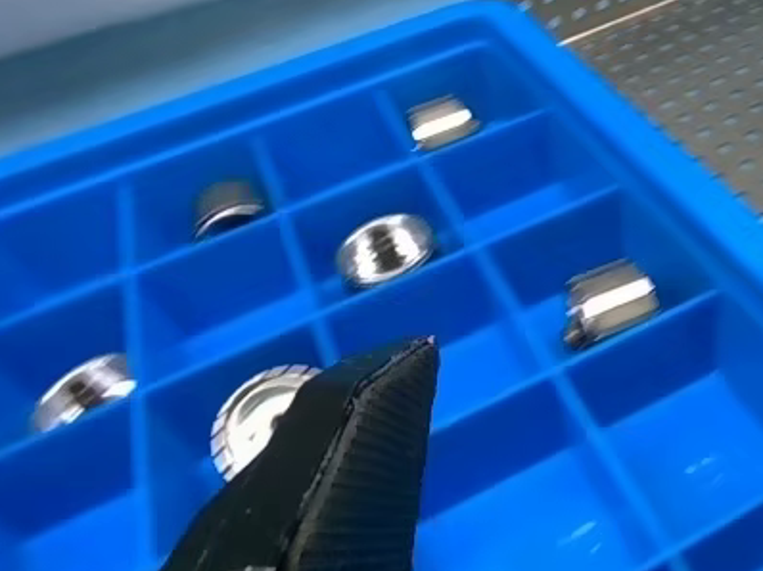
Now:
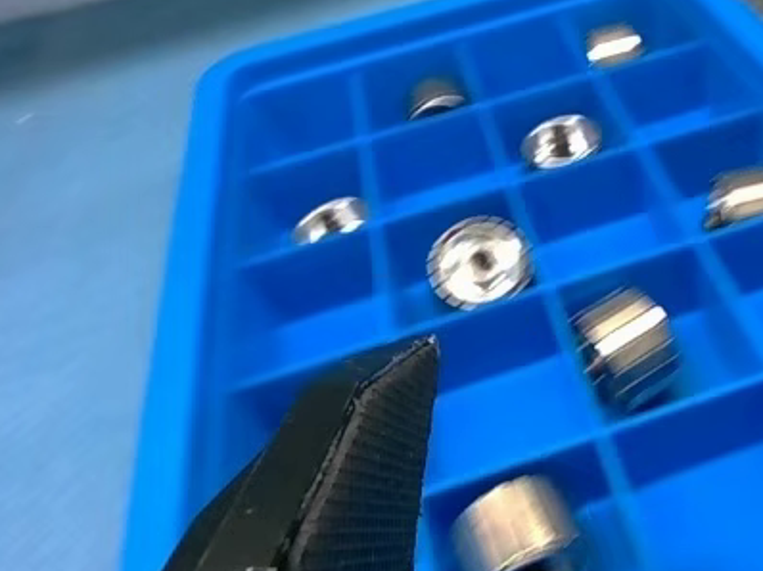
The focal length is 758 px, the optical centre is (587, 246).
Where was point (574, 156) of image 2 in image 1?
[401, 266]
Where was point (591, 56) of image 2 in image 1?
[417, 135]
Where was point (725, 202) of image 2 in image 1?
[586, 311]
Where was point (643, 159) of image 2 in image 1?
[484, 264]
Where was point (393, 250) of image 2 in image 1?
[165, 424]
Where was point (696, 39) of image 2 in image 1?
[537, 107]
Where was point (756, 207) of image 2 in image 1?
[622, 316]
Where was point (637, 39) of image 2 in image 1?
[467, 113]
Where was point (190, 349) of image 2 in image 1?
out of view
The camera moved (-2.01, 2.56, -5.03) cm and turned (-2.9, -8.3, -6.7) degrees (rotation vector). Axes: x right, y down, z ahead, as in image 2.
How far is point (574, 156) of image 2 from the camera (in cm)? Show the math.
In image 1: (401, 266)
Lens distortion: small
Corrected for the turn = (401, 266) rotated by (2.9, 8.3, 6.7) degrees = (515, 213)
Disparity in x = 515 − 574 = -59 px
Pixels from centre = 515 − 587 = -72 px
Depth = (focal length × move right − pixels from centre × move ahead) / disparity = (758 × (-2.01) − (-72) × (-5.03)) / (-59) = (-1523.58 − 362.16) / (-59) = -1885.74 / (-59) = 32.0 cm
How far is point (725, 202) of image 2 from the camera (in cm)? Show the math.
In image 1: (586, 311)
Lens distortion: small
Corrected for the turn = (586, 311) rotated by (2.9, 8.3, 6.7) degrees = (691, 279)
Disparity in y = 279 − 202 = 77 px
Pixels from centre = 279 − 246 = 33 px
Depth = (focal length × move down − pixels from centre × move ahead) / disparity = (758 × 2.56 − 33 × (-5.03)) / 77 = (1940.48 − (-165.99)) / 77 = 2106.47 / 77 = 27.4 cm
